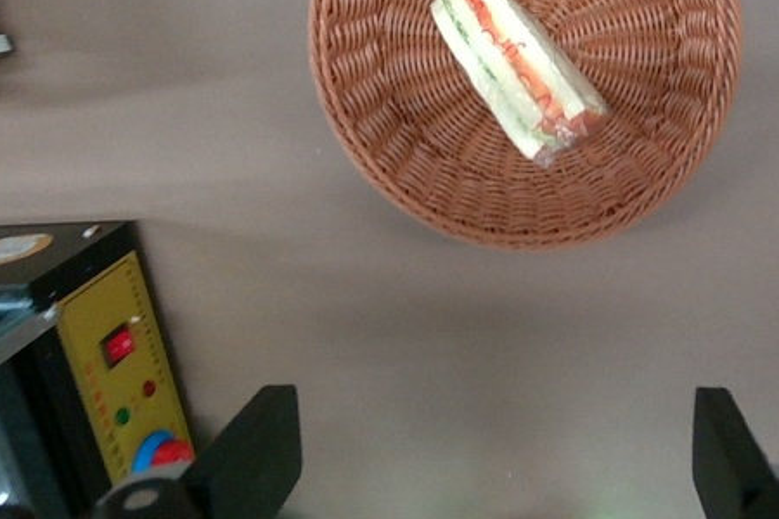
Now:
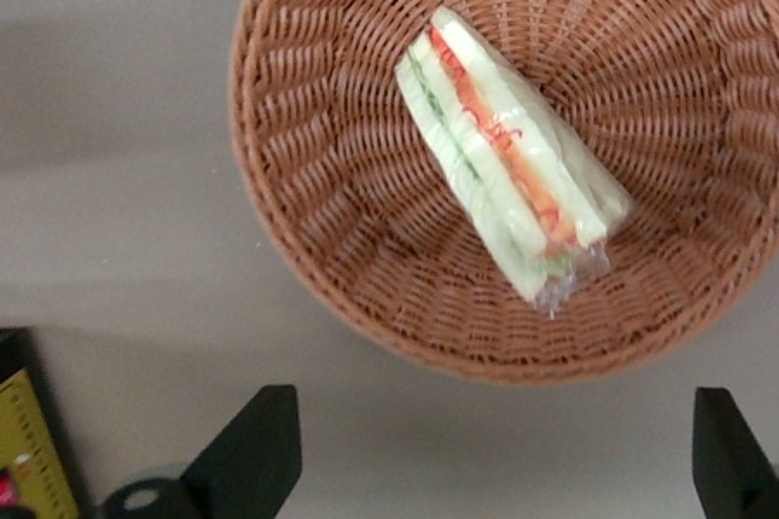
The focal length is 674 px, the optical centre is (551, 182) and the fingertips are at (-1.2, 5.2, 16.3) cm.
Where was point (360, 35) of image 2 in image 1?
out of view
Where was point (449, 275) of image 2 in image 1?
[468, 172]
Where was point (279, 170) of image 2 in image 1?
[343, 83]
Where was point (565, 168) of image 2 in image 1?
[556, 68]
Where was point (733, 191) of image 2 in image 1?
[683, 100]
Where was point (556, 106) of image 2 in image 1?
[550, 34]
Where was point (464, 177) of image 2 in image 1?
[484, 78]
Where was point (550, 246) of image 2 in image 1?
[545, 120]
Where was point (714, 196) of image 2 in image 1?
[669, 106]
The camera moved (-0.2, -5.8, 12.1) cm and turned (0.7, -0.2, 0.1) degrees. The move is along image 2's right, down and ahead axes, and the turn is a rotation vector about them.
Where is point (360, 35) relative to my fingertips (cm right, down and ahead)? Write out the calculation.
In image 1: out of view, so can't triangulate
Depth ≈ 36.1 cm
Right of the camera = (x - centre x) * depth / focal length = (360 - 551) * 36.1 / 674 = -10.2 cm
Down from the camera = (y - centre y) * depth / focal length = (35 - 182) * 36.1 / 674 = -7.9 cm
From the fingertips = (right, down, depth) - fingertips = (-10.2, -7.9, 36.1) - (-1.2, 5.2, 16.3) = (-9.0, -13.1, 19.8) cm
Between the fingers? no
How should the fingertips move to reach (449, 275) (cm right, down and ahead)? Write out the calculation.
In image 1: (468, 172)
Lens distortion: small
Without the rotation = (468, 172) rotated by (-0.7, 0.2, -0.1) degrees = (470, 180)
Disparity in y = 180 - 275 = -95 px
Pixels from centre = 180 - 182 = -2 px
Depth = (focal length * move down - pixels from centre * move ahead) / disparity = (674 * (-5.8) - (-2) * 12.1) / (-95) = (-3909.2 - (-24.2)) / (-95) = -3885 / (-95) = 40.9 cm
Right of the camera = (x - centre x) * depth / focal length = (449 - 551) * 40.9 / 674 = -6.2 cm
Down from the camera = (y - centre y) * depth / focal length = (275 - 182) * 40.9 / 674 = 5.6 cm
From the fingertips = (right, down, depth) - fingertips = (-6.2, 5.6, 40.9) - (-1.2, 5.2, 16.3) = (-5.0, 0.4, 24.6) cm
Between the fingers? no
